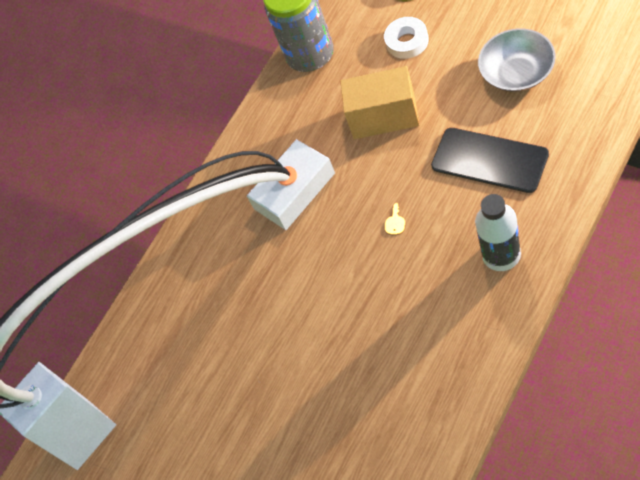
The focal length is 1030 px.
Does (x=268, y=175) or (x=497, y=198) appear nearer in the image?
(x=497, y=198)

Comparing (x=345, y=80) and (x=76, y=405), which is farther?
(x=345, y=80)

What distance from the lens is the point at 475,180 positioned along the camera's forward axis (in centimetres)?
143.6

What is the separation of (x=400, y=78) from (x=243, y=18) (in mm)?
1564

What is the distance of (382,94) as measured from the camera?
1.458 meters

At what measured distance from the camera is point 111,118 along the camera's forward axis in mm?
2876

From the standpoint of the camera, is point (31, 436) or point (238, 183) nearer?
point (31, 436)

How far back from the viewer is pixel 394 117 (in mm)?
1479

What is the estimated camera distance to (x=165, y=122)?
282.4cm

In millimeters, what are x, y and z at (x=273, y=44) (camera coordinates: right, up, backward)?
(-130, 545, -2866)

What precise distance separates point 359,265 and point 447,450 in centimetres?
28.9

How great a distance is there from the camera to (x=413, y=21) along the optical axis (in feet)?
5.161

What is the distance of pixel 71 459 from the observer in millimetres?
1346

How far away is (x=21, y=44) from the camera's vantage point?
10.154 feet

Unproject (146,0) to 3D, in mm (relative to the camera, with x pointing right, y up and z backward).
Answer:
(-517, 713, -3060)

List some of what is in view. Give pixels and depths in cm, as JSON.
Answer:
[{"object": "key", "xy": [395, 223], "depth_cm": 143.3}, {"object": "bowl", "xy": [516, 59], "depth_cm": 151.4}]

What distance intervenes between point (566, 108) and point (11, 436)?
5.360ft

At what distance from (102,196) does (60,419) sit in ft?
5.031
